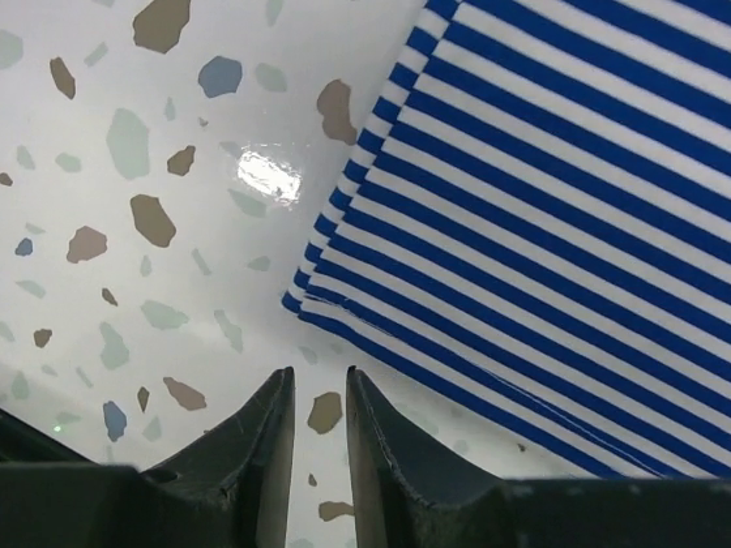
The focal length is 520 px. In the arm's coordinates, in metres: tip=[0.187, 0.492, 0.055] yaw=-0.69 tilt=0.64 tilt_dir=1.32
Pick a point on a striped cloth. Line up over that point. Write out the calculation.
Striped cloth: at (520, 247)
Spot straight below the gripper: (352, 339)
Offset right in the picture ~ 0.053 m
Offset up in the picture ~ 0.036 m
Picture right, in the arm's axes = (cos(yaw), sin(yaw)) = (cos(-0.69), sin(-0.69)) = (0.771, -0.637)
Picture up, in the arm's axes = (-sin(yaw), cos(yaw)) = (0.637, 0.771)
Move = offset right * picture right + offset up * picture up = 0.053 * (0.771, -0.637) + 0.036 * (0.637, 0.771) = (0.064, -0.006) m
Goal = tip + move = (0.187, 0.492) + (0.064, -0.006) = (0.251, 0.486) m
Distance to move = sqrt(0.064**2 + (-0.006)**2) = 0.064 m
Lined up to begin with (within 0.02 m)? 0.064 >= 0.02, so no
